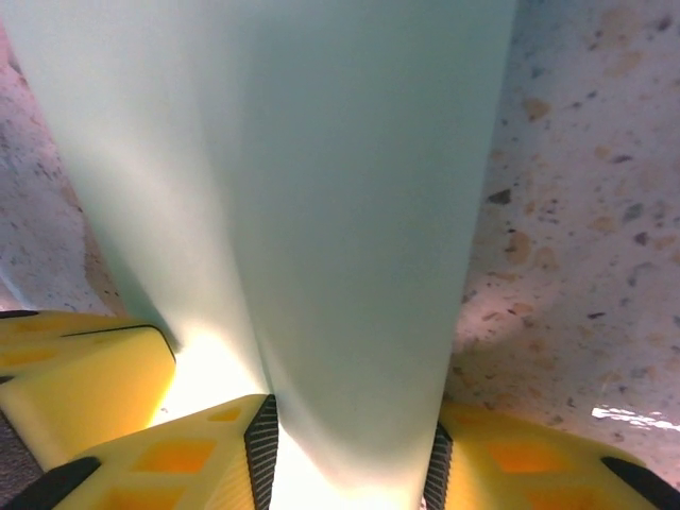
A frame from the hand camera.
Q: In three-dimensional space, how far apart are pixel (182, 232) and pixel (142, 85), in centimeters?
A: 2.8 cm
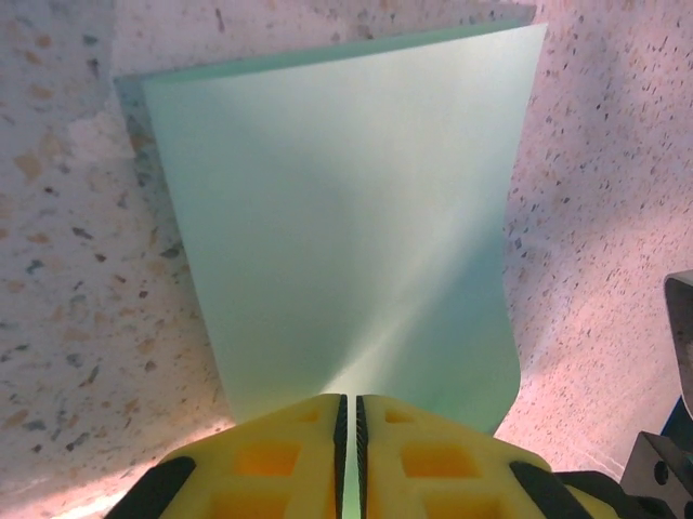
Q: In three-dimensional space, how far apart are pixel (580, 97) and pixel (585, 426), in centimeters?
A: 24.7 cm
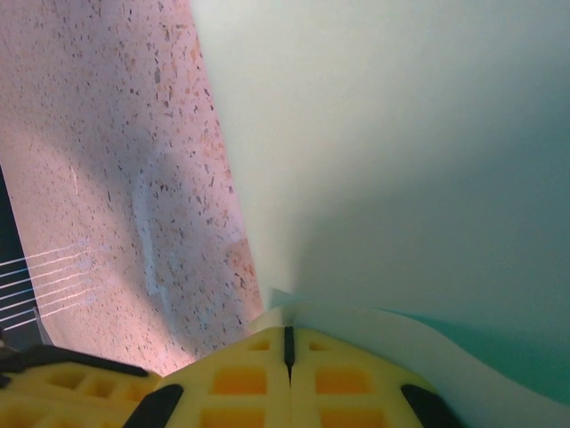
Q: In three-dimensional space, how far apart are pixel (118, 185) and pixel (52, 268), in centimeters?
A: 25.7 cm
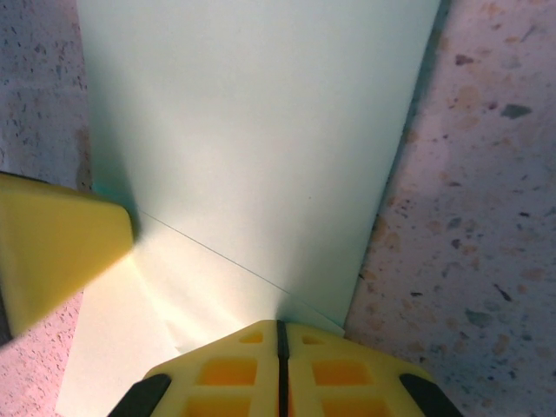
Q: In three-dimensional space, how far apart are pixel (341, 121) and pixel (179, 111), in centimeters?
A: 4.5 cm
